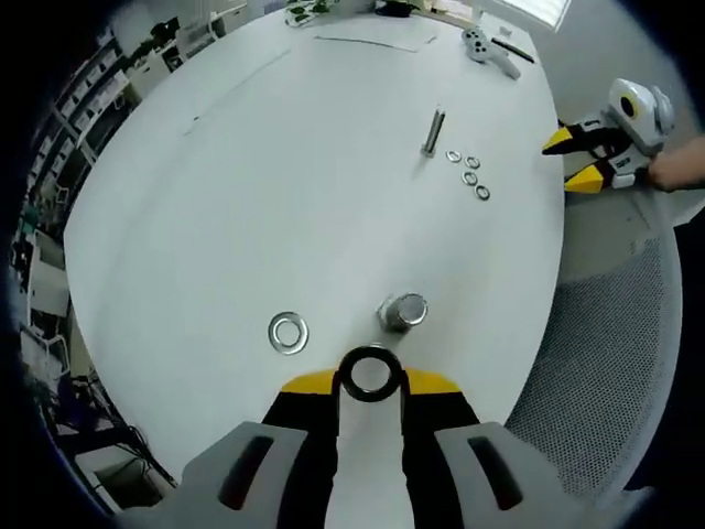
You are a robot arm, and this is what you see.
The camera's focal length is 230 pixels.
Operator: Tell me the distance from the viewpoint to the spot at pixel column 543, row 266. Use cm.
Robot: Close to 20.5 centimeters.
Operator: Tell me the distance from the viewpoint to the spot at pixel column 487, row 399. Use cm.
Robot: Close to 17.3 centimeters.
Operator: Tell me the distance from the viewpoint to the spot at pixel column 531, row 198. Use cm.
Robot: Close to 22.6 centimeters.
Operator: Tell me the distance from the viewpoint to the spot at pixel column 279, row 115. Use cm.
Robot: Close to 25.4 centimeters.
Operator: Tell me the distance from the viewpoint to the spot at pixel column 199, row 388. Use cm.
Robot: Close to 17.0 centimeters.
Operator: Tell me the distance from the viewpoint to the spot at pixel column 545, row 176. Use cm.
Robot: Close to 23.7 centimeters.
